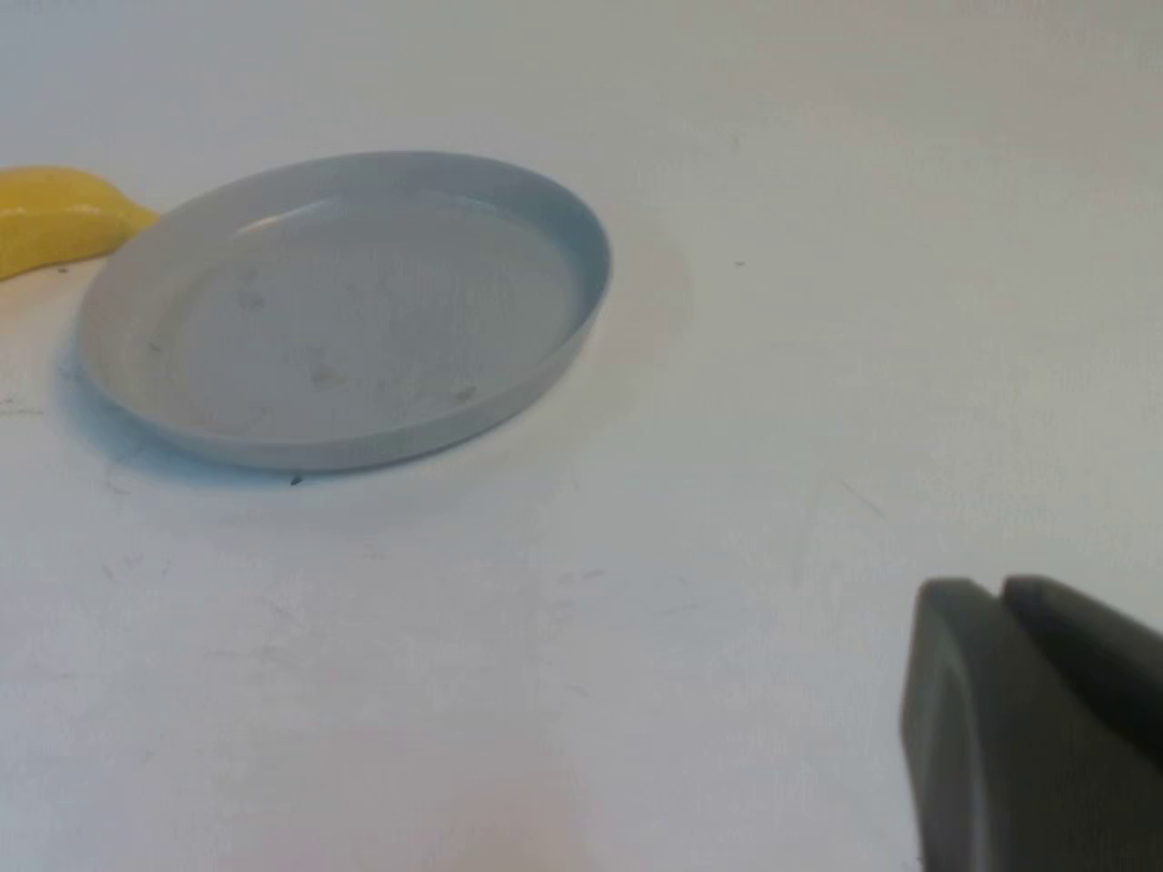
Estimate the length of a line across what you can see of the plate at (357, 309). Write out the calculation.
Real size ≈ 19.0 cm
Opposite edges: (83, 356), (610, 268)
Size in the image = √((610 - 83)² + (356 - 268)²) = 534 px
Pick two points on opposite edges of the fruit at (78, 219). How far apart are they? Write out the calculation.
Real size ≈ 3.6 cm
Opposite edges: (78, 171), (78, 258)
Size in the image = 258 - 171 = 87 px
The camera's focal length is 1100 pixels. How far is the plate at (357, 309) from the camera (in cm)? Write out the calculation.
Depth = focal length × real size / size in the image = 1100 × 19.0 / 534 = 39.1 cm
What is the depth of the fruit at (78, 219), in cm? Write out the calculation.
Depth = focal length × real size / size in the image = 1100 × 3.6 / 87 = 45.5 cm
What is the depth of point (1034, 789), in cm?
7.7
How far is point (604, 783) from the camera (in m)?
0.268
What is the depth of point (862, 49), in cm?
60.3
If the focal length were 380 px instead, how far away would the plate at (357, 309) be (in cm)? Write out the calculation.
Depth = focal length × real size / size in the image = 380 × 19.0 / 534 = 13.5 cm
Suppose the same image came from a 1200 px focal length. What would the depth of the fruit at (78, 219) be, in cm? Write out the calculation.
Depth = focal length × real size / size in the image = 1200 × 3.6 / 87 = 49.7 cm
